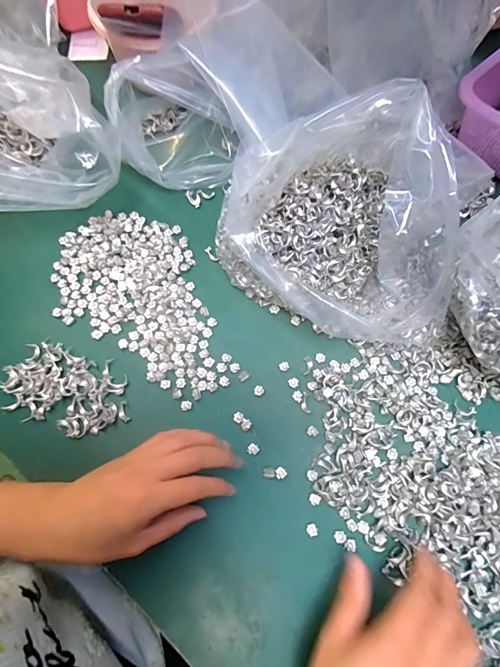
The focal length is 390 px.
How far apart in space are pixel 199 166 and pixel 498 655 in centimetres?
52.0

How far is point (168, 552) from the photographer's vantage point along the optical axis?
0.31m

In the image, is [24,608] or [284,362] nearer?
[24,608]

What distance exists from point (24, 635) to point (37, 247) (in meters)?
0.34

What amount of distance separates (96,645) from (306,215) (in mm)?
386

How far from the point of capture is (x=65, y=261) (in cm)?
40.5

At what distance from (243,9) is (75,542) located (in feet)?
1.64

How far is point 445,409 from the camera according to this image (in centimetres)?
35.9

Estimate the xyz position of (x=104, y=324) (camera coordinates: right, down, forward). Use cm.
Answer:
(-14.4, -0.9, 38.2)

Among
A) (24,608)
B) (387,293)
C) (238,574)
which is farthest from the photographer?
(387,293)

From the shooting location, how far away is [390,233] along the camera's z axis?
0.38m

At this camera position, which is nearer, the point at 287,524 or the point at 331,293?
the point at 287,524

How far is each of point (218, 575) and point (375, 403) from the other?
198 millimetres

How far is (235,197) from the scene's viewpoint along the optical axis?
33.5cm

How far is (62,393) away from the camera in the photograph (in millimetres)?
350

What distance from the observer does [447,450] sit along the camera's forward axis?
1.131 feet

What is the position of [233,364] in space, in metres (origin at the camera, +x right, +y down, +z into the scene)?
(-0.016, 0.029, 0.371)

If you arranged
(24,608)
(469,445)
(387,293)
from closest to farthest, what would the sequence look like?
(24,608)
(469,445)
(387,293)

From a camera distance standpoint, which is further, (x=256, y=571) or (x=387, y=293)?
(x=387, y=293)

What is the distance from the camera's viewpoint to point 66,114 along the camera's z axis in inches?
13.85

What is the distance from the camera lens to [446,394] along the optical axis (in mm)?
367

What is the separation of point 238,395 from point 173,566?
0.483 ft

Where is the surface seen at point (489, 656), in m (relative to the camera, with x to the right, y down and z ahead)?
(0.178, 0.240, 0.287)
